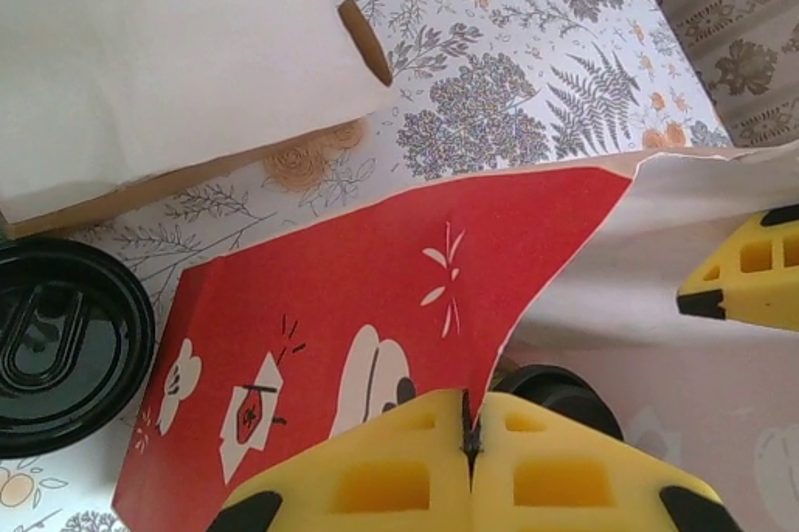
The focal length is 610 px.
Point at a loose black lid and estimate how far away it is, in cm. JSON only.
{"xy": [42, 348], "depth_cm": 26.5}
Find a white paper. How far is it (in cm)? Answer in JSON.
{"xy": [127, 14], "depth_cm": 29.6}
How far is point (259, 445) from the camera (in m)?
0.158
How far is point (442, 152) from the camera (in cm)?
44.4
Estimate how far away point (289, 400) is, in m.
0.152
